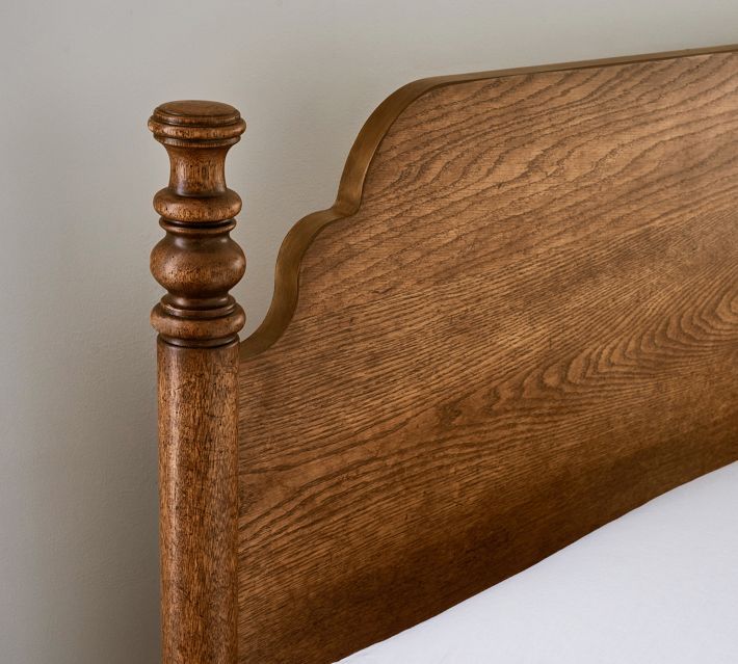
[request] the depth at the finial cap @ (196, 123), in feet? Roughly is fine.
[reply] Its depth is about 4 ft.
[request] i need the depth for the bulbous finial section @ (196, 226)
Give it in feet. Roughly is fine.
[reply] It's 4 ft away.
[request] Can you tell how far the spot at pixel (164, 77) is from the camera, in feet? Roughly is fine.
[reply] About 5 ft.
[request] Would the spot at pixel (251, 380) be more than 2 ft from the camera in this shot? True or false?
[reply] true
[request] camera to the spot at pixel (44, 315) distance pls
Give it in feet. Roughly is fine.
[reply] 5 ft or so.
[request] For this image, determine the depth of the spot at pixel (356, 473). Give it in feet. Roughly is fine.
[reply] Somewhere near 5 ft.
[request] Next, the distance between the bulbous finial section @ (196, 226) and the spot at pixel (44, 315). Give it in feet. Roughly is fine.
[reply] Close to 1 ft.
